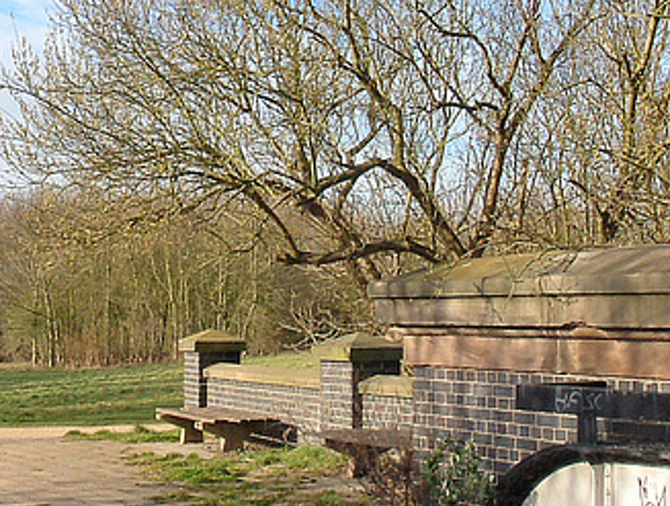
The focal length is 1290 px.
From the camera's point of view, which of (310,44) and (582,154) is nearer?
(582,154)

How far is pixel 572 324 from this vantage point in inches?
286

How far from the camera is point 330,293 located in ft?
47.8

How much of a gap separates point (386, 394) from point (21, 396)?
18.6 metres

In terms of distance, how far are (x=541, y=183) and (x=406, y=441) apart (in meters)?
3.69

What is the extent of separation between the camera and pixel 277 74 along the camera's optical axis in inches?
484

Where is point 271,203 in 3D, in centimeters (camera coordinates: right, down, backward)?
(-62, -48, -1265)

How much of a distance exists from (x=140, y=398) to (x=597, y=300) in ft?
73.0

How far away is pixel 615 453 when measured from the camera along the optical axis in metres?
6.46

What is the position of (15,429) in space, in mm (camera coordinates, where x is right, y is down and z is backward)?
(-4906, 2704, -19597)

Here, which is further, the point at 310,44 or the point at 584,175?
the point at 310,44

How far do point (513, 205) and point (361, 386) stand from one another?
2.55 meters

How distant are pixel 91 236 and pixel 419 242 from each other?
326cm

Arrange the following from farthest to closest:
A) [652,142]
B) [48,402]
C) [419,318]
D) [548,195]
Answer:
[48,402], [548,195], [652,142], [419,318]

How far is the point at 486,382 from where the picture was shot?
25.4 feet

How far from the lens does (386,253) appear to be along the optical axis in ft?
42.0

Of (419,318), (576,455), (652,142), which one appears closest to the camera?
(576,455)

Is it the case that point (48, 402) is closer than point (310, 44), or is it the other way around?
point (310, 44)

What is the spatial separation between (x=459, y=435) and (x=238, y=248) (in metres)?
5.60

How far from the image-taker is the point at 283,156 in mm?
12422

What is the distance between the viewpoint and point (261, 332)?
30191 millimetres

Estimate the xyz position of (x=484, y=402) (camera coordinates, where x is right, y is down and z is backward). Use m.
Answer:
(0.89, 0.89, -7.69)

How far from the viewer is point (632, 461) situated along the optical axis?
21.1ft
